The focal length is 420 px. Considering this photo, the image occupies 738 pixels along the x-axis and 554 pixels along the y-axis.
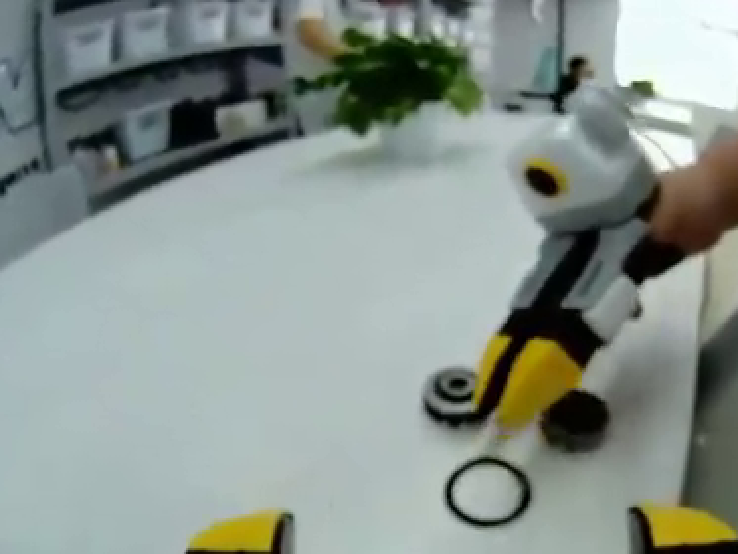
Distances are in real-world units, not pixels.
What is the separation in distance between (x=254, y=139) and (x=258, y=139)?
1.25 inches

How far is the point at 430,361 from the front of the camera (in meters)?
0.30

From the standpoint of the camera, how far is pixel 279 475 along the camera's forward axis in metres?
0.23

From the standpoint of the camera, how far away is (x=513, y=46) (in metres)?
4.26

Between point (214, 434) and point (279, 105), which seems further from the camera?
point (279, 105)

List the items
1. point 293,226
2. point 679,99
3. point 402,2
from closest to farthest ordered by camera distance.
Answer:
point 293,226 < point 402,2 < point 679,99

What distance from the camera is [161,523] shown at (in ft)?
0.65

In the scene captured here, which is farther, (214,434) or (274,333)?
(274,333)

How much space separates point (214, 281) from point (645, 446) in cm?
44.9

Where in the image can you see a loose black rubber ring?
(489,491)

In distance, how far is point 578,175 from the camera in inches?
7.87

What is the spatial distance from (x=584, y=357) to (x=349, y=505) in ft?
0.49

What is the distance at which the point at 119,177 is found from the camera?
1.74 metres

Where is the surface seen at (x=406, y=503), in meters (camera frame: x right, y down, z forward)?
(0.016, 0.119, 0.199)

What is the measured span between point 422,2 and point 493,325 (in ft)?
11.46

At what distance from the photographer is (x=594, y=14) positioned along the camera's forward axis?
376.6 cm

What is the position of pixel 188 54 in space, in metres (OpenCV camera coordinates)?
(-0.967, -1.134, 1.800)

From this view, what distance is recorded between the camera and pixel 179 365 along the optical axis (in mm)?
337
